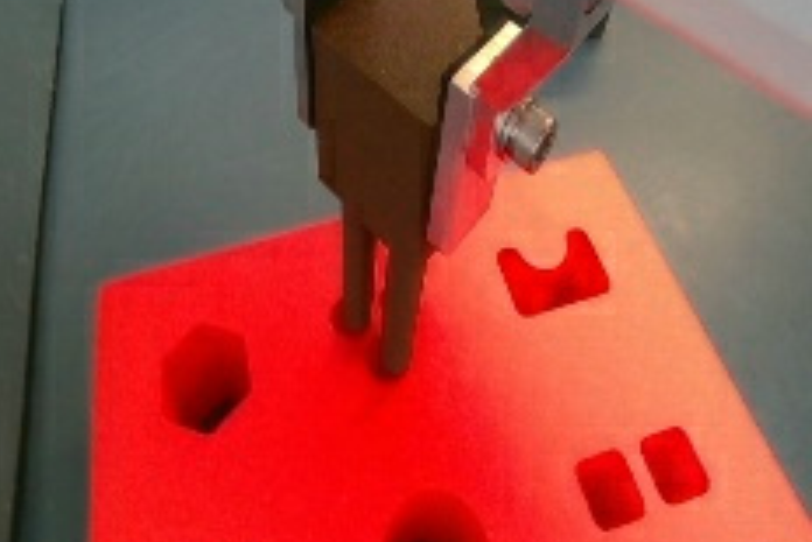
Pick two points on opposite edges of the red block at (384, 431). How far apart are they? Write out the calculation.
Real size ≈ 23.5 cm
Opposite edges: (96, 431), (757, 431)
Apparent size = 757 − 96 = 661 px
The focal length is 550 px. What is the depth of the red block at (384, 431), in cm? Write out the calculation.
Distance from the camera = focal length × real size ÷ apparent size = 550 × 23.5 ÷ 661 = 19.6 cm
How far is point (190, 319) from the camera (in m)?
0.217
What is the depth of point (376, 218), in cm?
14.9
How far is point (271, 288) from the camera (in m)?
0.224
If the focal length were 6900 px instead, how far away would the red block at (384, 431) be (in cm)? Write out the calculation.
Distance from the camera = focal length × real size ÷ apparent size = 6900 × 23.5 ÷ 661 = 245.3 cm
